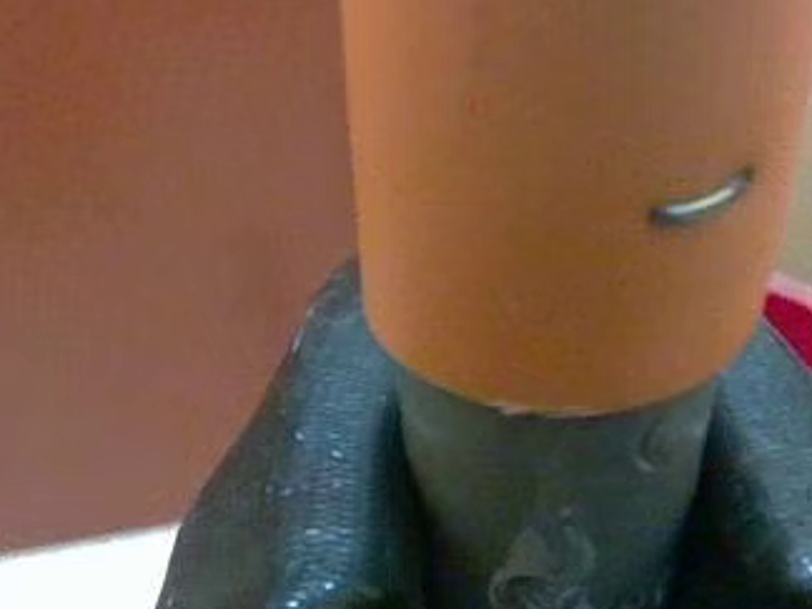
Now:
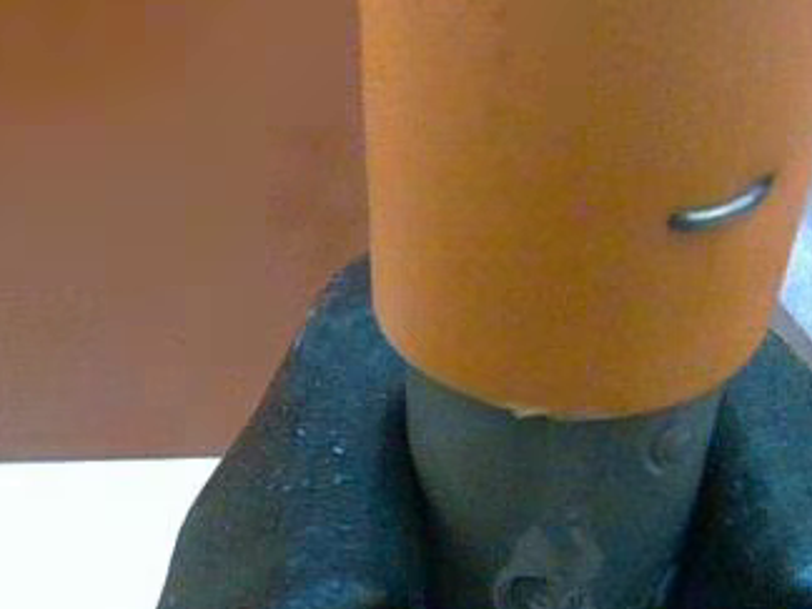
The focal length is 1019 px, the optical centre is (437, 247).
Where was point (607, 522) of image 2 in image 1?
on the gripper
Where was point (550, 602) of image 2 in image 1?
on the gripper
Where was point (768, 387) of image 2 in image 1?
on the gripper
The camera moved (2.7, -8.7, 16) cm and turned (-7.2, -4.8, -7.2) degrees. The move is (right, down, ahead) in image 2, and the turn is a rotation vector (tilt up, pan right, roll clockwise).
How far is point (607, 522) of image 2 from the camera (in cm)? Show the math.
Match in image 1: it moves with the camera, so can't triangulate
Estimated depth ≈ 6.4 cm
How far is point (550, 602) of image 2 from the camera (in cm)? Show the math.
Match in image 1: it moves with the camera, so can't triangulate
Estimated depth ≈ 6.8 cm
